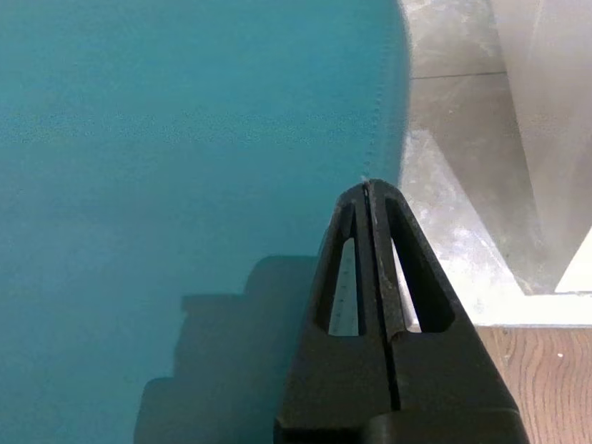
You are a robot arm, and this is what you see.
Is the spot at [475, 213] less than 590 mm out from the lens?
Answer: No
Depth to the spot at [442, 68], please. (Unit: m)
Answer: Around 1.036 m
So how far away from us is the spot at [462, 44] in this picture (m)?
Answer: Around 1.069 m
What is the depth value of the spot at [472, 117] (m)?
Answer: Around 0.941 m
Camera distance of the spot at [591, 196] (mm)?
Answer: Around 513 mm
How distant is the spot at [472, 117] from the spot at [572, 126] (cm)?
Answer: Around 37.1 cm
